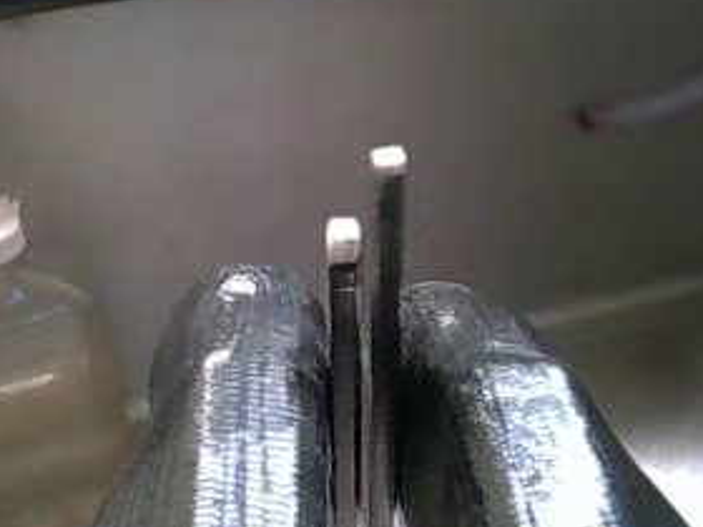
**Depth to point x=332, y=43, please. Measure in metres.**
Approximately 0.463 meters.

**Looking at this photo, what's the depth of point x=666, y=435? Measure in metres.**
Approximately 0.518 meters.

**How much farther from the viewer is point x=372, y=470 than point x=239, y=447? Measure in metres.**
Approximately 0.021 meters.

**Straight-line distance, point x=21, y=327 to point x=392, y=377? Measure in metres.**
Approximately 0.343 meters.

**how far point x=666, y=435 from point x=239, y=447
Measure in metres.**
Approximately 0.487 meters.

**Depth reading at point x=21, y=327? Measure in metres.**
Approximately 0.400 meters.

